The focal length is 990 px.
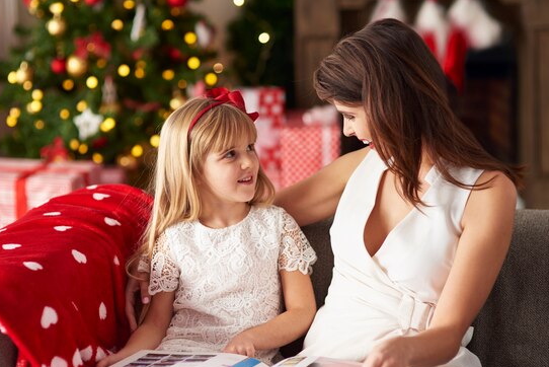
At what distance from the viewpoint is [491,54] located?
5328 mm

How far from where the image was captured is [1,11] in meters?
5.22

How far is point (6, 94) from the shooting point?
470 centimetres

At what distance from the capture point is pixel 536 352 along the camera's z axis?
203cm

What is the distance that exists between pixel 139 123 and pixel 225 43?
39.4 inches

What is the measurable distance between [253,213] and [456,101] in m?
3.27

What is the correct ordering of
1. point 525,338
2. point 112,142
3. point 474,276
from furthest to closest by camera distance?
point 112,142 > point 525,338 > point 474,276

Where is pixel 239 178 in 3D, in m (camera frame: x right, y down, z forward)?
(-0.07, -0.01, 2.05)

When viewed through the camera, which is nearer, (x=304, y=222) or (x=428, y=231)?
(x=428, y=231)

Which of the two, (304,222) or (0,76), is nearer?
(304,222)

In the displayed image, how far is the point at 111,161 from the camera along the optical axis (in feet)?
15.6

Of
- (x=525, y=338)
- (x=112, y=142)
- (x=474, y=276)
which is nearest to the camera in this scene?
(x=474, y=276)

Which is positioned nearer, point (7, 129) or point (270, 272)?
point (270, 272)

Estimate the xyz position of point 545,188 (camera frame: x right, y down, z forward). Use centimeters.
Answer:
(143, 2, 522)

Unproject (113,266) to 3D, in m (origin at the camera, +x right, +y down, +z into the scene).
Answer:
(-0.33, 0.17, 2.04)

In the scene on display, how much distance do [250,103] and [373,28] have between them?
109 inches

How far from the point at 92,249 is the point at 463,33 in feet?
11.1

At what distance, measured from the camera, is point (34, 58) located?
15.2ft

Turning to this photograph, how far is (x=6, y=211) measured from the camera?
370cm

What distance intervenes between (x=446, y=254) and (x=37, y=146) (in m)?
3.19

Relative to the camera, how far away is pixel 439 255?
1828 mm

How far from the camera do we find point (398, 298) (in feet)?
6.19

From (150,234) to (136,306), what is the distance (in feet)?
0.54
